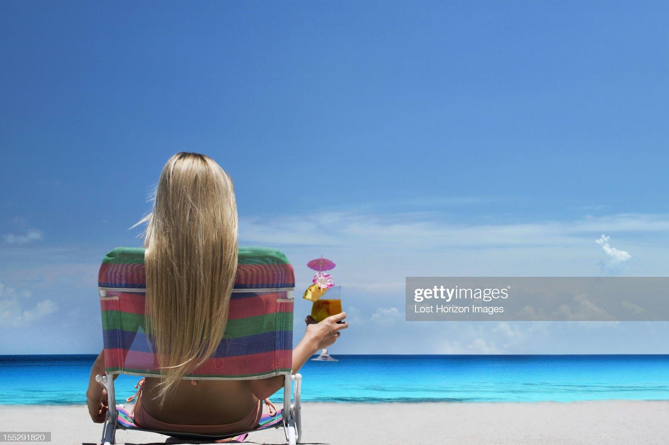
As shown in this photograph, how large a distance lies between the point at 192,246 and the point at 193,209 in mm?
112

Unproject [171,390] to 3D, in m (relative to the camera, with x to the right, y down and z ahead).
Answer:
(-0.54, 0.56, 1.86)

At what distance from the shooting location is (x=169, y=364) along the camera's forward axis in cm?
176

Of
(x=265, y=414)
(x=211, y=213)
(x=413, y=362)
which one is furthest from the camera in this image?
(x=413, y=362)

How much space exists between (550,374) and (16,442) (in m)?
16.9

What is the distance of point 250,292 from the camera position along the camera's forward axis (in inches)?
69.6

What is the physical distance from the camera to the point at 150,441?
202 inches

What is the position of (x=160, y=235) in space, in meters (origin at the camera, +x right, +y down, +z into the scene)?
(-0.52, 0.04, 1.69)

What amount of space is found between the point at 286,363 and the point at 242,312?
234mm

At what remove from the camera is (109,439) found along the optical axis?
6.32 feet

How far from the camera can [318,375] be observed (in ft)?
55.5

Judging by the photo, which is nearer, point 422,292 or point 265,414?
point 265,414

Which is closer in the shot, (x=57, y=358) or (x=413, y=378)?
(x=413, y=378)

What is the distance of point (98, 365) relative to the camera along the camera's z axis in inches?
75.0

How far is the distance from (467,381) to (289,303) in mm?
15330

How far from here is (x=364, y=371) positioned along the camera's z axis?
61.2 ft

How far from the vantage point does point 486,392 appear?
1314 centimetres

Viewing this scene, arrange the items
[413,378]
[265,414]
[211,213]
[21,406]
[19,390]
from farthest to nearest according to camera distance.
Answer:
[413,378] → [19,390] → [21,406] → [265,414] → [211,213]

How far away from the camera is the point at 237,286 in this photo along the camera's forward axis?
1.75 meters

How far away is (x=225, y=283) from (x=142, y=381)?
0.67 metres

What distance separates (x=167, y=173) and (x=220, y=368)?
642 mm

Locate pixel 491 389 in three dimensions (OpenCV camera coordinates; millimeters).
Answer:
(3902, 4156, 13940)
